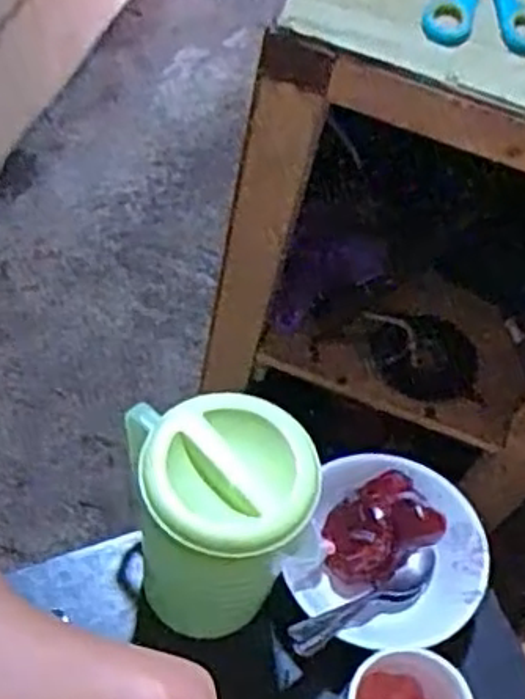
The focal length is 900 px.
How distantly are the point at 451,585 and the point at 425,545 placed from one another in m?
0.049

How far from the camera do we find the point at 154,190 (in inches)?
76.02

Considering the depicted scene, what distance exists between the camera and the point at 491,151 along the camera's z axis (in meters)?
0.628

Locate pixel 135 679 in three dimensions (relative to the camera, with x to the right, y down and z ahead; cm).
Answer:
(-3.5, 9.3, 24.3)

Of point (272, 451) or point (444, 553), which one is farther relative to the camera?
point (444, 553)

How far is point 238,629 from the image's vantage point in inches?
26.97

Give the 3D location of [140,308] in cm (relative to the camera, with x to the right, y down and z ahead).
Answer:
(-24.2, -7.7, 179.8)

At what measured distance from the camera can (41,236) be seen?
6.199 feet

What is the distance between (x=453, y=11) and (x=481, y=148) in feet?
0.282

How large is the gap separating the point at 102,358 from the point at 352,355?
935 millimetres

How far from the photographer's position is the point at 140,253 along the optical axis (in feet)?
6.154

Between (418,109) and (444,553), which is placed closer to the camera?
(418,109)

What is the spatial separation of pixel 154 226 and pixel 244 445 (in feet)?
4.599

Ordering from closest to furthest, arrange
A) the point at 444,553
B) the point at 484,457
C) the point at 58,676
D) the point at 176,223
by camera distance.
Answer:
1. the point at 58,676
2. the point at 444,553
3. the point at 484,457
4. the point at 176,223

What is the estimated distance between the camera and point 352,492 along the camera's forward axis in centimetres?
71.9

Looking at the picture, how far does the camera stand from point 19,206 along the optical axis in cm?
191.9

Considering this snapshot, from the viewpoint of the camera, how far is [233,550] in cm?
52.7

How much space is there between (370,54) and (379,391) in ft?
1.170

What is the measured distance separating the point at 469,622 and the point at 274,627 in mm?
143

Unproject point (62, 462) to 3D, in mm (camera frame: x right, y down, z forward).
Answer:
(-374, 210, 1648)

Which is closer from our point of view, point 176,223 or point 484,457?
point 484,457

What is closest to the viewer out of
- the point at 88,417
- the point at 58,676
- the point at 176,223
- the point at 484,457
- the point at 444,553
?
the point at 58,676

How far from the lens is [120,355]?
5.735 ft
